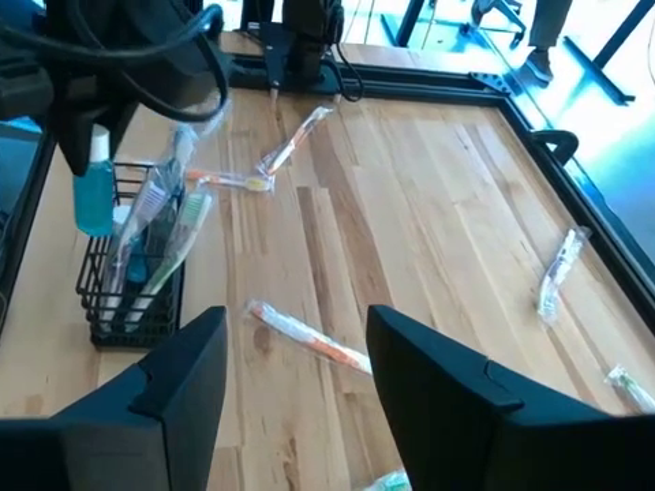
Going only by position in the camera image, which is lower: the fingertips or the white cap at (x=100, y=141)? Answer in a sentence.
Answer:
The fingertips are lower in the camera image.
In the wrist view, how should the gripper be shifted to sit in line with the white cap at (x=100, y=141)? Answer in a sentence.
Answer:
Shift 12.8cm to the left and 1.4cm up.
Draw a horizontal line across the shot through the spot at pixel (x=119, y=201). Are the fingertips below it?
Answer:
Yes.
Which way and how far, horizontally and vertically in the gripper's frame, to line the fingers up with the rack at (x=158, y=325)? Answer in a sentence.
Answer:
Go 10.6cm to the left and 15.3cm down.
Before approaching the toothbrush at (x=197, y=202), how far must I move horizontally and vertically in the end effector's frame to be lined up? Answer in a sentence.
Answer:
You'd move 5.7cm to the left and 2.6cm down.
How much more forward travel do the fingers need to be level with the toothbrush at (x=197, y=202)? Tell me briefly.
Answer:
20.6cm ahead.
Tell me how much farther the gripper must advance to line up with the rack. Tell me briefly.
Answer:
Looks like 25.3cm.
